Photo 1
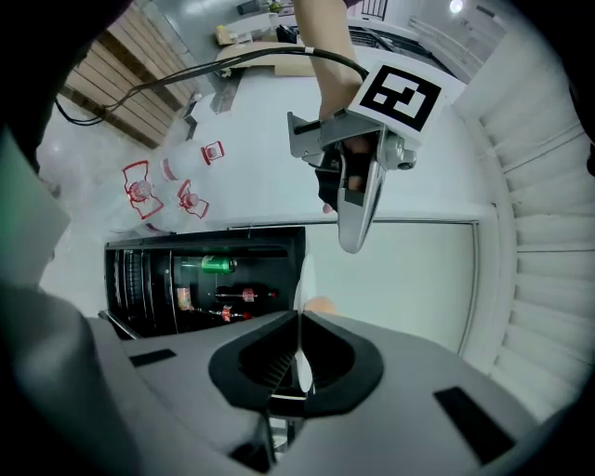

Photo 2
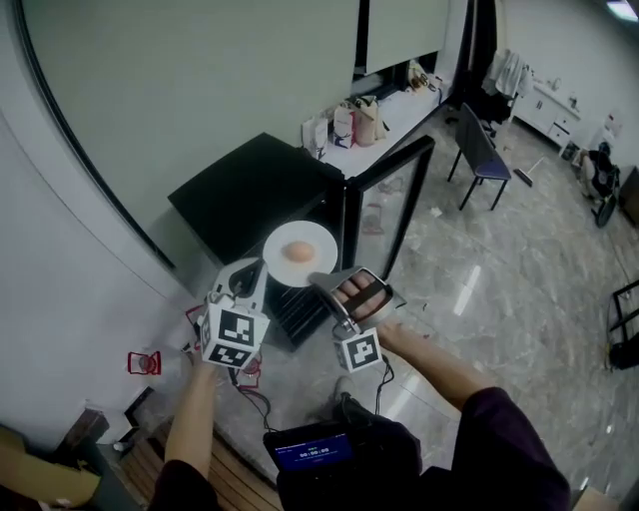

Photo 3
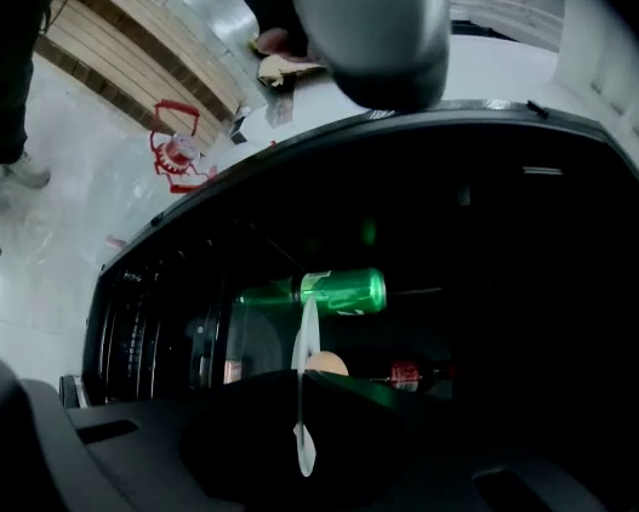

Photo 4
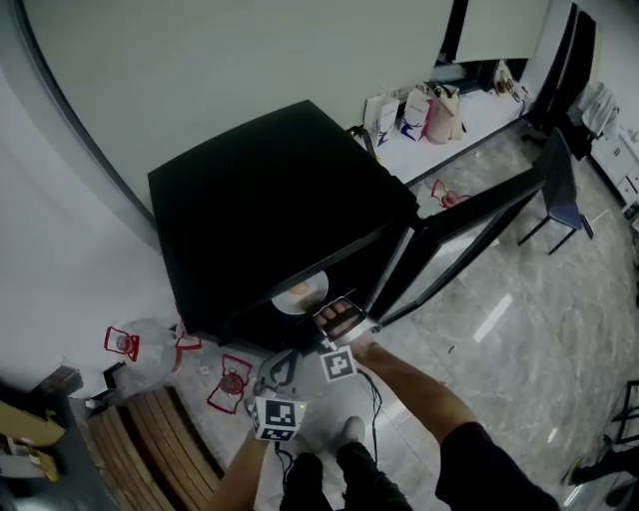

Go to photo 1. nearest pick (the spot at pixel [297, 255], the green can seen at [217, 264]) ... spot at pixel [297, 255]
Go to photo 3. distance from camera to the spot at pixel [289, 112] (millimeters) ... 1184
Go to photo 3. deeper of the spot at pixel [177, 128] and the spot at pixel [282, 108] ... spot at pixel [282, 108]
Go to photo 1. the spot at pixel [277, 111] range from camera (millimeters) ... 854
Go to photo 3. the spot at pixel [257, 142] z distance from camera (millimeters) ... 1072
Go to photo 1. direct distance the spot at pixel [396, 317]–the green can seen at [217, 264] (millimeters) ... 1202
